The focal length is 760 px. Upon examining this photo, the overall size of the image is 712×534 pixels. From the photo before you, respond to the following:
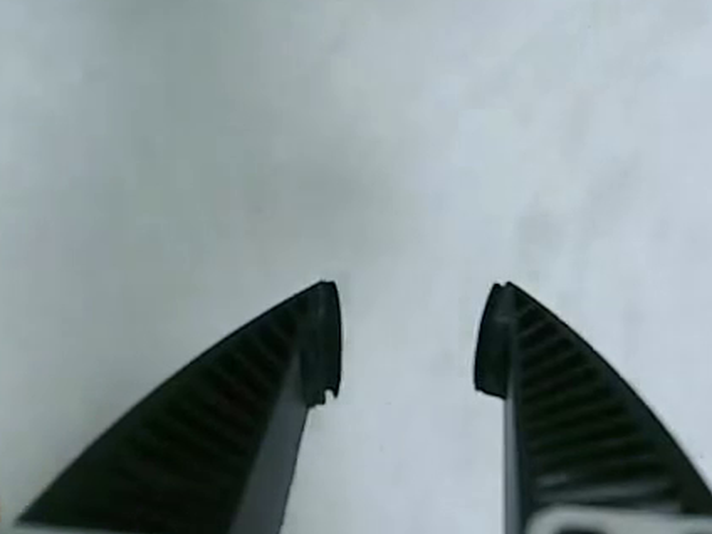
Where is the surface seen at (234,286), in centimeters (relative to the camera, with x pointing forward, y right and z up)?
(21.0, -3.3, -0.5)

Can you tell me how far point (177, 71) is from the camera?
216 mm

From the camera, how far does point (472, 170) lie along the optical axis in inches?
7.96

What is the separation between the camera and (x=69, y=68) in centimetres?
22.1

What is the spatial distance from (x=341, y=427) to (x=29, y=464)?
0.087 metres

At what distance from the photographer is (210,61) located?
21.4cm

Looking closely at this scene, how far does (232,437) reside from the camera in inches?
3.97

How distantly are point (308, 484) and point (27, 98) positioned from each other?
13.5 centimetres

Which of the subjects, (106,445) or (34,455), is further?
(34,455)

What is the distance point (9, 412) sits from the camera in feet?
0.715

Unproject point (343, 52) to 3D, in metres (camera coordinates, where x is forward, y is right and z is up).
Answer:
(0.210, -0.004, 0.060)

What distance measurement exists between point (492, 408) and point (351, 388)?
0.122 ft

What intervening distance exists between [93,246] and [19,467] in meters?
0.063

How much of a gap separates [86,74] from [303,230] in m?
0.079

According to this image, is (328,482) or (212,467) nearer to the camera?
(212,467)

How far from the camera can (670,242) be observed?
19.2 centimetres

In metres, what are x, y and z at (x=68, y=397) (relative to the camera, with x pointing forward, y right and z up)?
(0.215, -0.078, -0.035)

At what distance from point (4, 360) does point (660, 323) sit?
0.584 feet

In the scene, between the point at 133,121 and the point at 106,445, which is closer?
the point at 106,445

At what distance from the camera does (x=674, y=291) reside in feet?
0.628

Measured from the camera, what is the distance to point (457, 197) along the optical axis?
0.202 m
